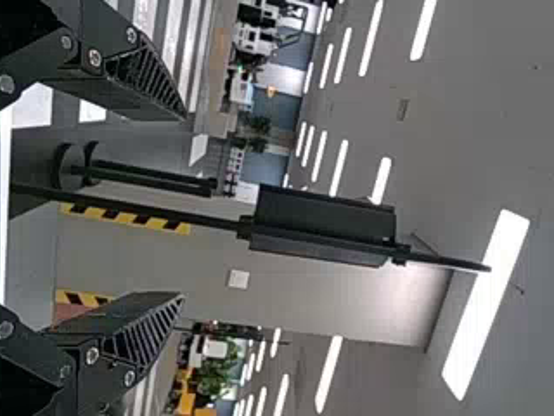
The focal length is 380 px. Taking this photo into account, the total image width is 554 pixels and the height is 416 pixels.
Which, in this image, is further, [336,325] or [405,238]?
[405,238]

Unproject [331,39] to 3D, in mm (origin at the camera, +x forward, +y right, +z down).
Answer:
(7910, 1175, -3624)

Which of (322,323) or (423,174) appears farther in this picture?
(423,174)

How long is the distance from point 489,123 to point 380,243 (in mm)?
1380

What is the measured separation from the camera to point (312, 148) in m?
8.113

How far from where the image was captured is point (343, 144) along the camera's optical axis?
20.682 ft

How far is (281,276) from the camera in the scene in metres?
2.495

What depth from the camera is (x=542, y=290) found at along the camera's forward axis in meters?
1.753

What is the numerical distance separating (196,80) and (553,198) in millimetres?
4846

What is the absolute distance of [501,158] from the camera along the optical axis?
2251 mm

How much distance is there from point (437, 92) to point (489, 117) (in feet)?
3.040

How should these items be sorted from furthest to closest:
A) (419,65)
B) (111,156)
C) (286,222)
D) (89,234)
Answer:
(419,65), (111,156), (89,234), (286,222)

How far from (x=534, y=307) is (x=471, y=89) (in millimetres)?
1714

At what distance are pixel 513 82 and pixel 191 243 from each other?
2306 mm

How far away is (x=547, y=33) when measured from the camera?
6.651 feet

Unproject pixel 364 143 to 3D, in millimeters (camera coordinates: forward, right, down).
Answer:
(5144, 1226, -909)

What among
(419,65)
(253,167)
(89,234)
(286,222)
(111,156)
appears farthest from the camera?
(253,167)

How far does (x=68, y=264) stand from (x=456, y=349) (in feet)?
8.217

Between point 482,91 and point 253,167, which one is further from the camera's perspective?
point 253,167

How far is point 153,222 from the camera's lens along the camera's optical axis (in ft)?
7.798

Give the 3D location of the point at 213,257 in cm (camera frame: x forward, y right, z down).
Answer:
(244.6, -39.6, 31.5)

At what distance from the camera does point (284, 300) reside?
2.533 metres

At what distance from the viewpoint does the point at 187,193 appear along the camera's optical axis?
2.434 m
